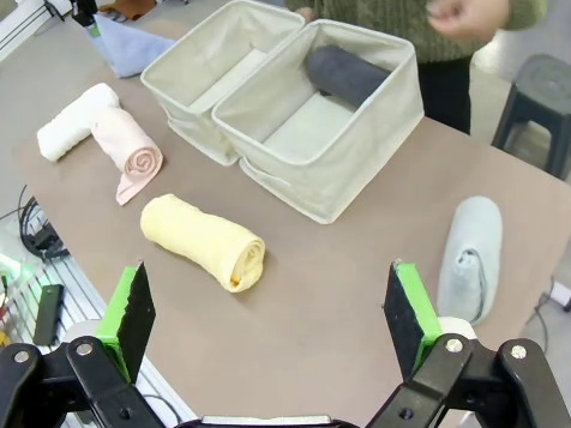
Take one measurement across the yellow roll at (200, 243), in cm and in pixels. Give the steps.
Real size: about 7.5 cm
Edge pixels: (191, 259), (218, 217)
Size in pixels = sqrt((218 - 191)^2 + (259 - 217)^2) = 50 px
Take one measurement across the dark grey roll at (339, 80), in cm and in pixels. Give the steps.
Real size: about 8.0 cm
Edge pixels: (332, 95), (353, 54)
Size in pixels = sqrt((353 - 332)^2 + (95 - 54)^2) = 46 px
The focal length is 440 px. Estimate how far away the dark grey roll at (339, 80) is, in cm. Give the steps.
Distance from the camera = focal length * real size / size in pixels = 440 * 8.0 / 46 = 76.5 cm
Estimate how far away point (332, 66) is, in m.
0.73
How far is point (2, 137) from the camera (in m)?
2.84
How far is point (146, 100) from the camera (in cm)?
99.8
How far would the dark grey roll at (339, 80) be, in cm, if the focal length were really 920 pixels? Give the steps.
Distance from the camera = focal length * real size / size in pixels = 920 * 8.0 / 46 = 160.0 cm
